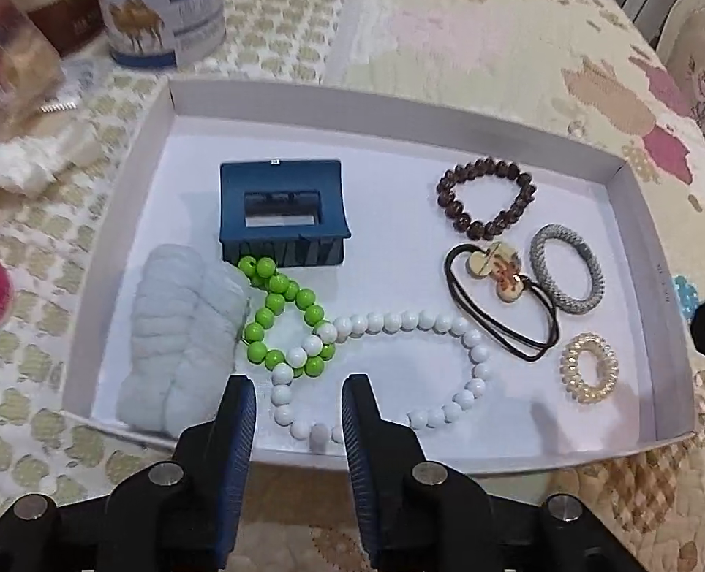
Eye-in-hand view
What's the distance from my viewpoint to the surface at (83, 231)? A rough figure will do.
around 9 in
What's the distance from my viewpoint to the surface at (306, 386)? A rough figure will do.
around 8 in
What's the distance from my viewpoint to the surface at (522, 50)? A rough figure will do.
around 15 in
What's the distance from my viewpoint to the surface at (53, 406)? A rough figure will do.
around 7 in
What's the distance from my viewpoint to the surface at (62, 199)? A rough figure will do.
around 9 in
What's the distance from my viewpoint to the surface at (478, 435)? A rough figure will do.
around 8 in
